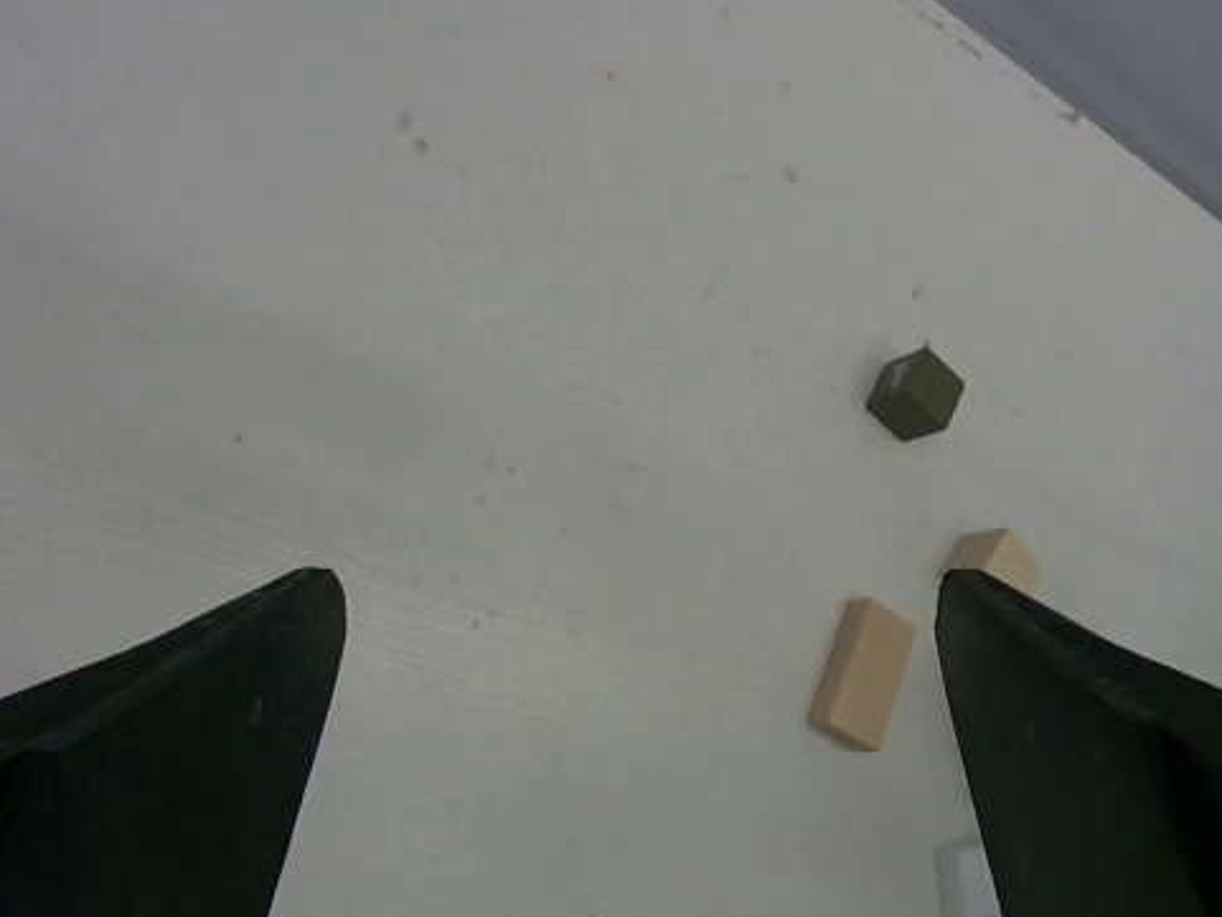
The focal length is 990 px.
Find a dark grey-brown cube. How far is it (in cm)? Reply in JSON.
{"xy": [913, 402], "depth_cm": 45.7}
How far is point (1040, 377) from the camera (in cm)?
54.9
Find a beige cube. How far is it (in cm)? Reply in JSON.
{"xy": [867, 659], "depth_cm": 43.8}
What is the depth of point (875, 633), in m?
0.443
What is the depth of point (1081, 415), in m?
0.561
